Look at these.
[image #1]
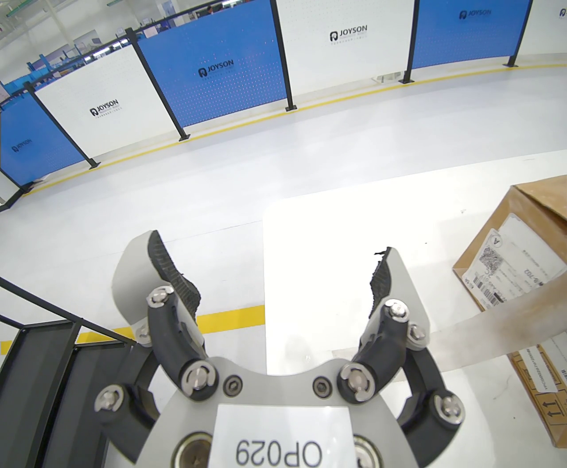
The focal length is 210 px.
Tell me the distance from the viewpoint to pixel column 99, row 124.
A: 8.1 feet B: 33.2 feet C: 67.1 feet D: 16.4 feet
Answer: A
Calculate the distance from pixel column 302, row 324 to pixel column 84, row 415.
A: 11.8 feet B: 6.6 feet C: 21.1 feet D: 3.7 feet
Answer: D
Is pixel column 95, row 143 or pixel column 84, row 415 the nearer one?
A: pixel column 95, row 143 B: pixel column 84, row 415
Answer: B
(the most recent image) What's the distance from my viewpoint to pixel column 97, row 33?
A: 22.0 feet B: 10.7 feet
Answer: B
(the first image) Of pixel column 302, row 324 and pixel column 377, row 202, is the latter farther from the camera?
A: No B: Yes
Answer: B
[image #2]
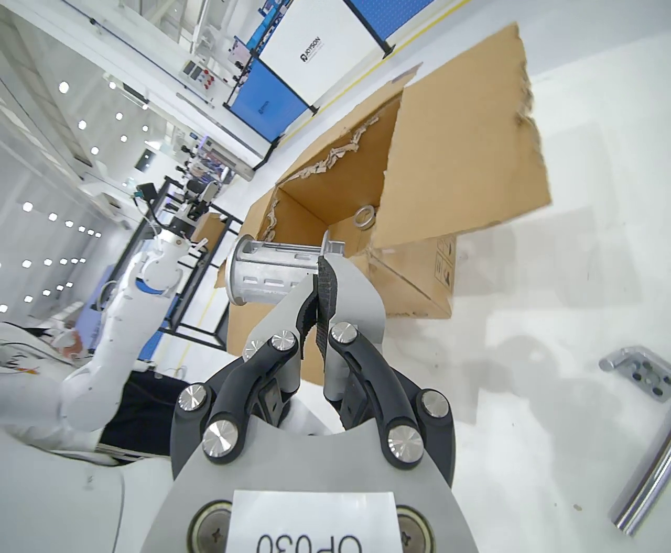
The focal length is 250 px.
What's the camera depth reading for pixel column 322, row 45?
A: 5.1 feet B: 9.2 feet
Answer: B
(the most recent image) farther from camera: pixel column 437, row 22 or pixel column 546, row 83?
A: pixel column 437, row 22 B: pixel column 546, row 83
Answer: A
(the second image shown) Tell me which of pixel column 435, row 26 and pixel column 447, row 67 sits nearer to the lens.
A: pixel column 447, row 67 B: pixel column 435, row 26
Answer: A
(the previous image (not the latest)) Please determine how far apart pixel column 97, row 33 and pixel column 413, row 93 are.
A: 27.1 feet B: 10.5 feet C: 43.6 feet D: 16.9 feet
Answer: D
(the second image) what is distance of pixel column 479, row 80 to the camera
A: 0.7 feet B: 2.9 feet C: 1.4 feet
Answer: A
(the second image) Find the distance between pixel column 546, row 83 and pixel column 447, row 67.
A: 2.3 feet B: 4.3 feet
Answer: B
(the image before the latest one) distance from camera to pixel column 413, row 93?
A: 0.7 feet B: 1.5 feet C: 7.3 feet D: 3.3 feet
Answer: C
